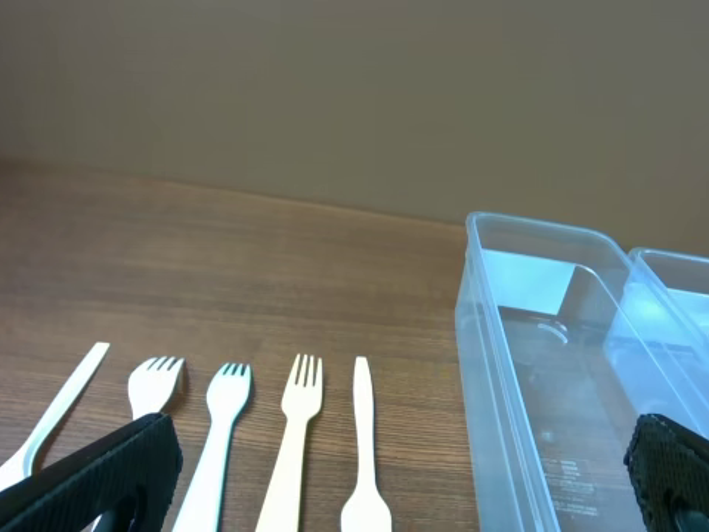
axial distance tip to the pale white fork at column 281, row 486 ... 0.114 metres
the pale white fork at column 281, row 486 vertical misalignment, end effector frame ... Down: 0.155 metres
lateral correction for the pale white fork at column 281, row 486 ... Left
